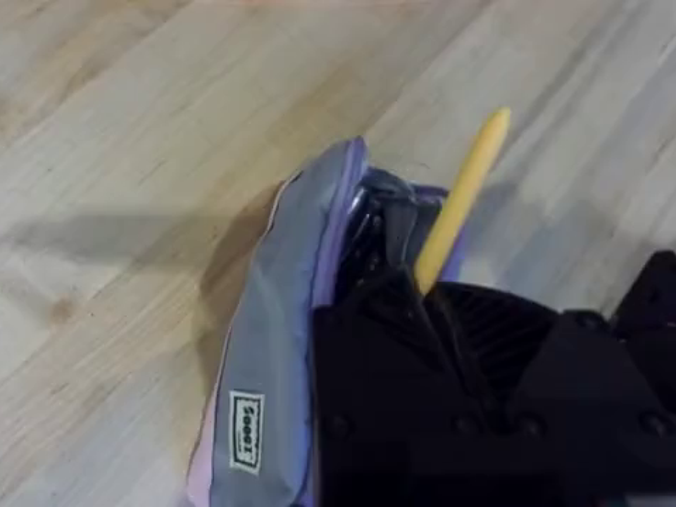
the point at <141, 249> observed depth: 29.4 centimeters
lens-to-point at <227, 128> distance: 32.1 centimeters
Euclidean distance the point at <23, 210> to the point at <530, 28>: 39.5 centimeters
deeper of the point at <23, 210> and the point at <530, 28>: the point at <530, 28>
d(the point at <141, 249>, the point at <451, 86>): 25.3 centimeters
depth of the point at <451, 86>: 39.1 centimeters
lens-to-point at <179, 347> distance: 29.6 centimeters
